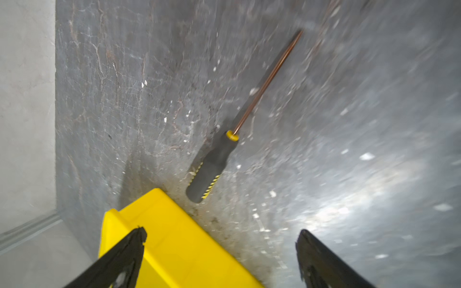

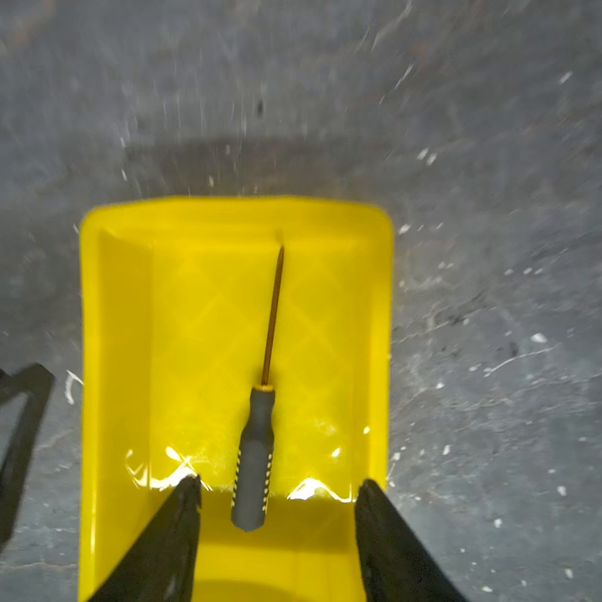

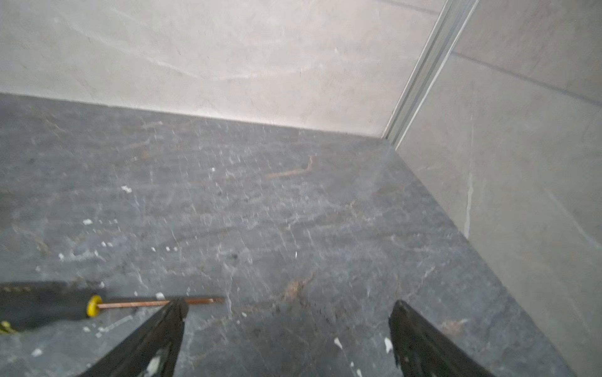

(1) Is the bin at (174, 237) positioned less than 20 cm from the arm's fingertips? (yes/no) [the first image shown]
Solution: yes
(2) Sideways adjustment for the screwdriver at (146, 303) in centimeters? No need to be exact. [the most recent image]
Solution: left: 12
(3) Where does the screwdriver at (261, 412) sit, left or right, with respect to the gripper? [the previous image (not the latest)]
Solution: left
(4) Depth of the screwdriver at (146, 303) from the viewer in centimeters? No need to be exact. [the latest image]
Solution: 18
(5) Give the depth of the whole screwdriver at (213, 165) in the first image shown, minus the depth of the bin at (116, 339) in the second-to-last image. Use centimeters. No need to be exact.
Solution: -4
